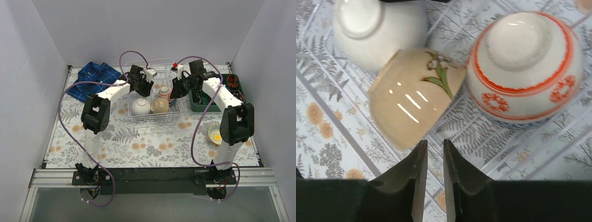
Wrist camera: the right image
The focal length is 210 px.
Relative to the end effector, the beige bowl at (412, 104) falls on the left.
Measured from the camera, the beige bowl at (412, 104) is 18.2 centimetres away.
